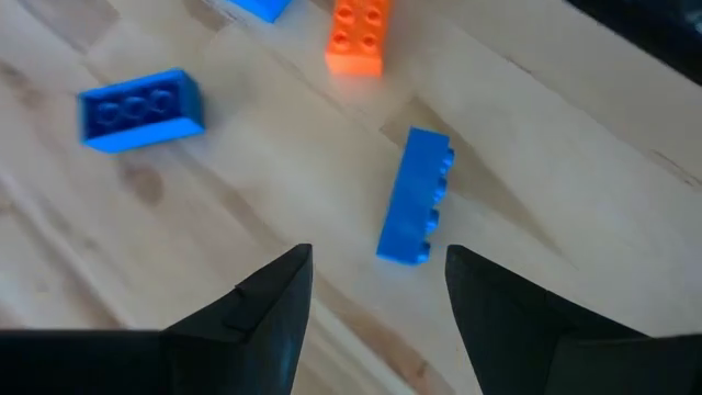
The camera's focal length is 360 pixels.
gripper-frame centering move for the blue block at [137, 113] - 14 centimetres to the left, 3 centimetres up
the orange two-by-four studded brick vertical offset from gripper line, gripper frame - 8 centimetres up
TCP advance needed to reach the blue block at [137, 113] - 12 centimetres
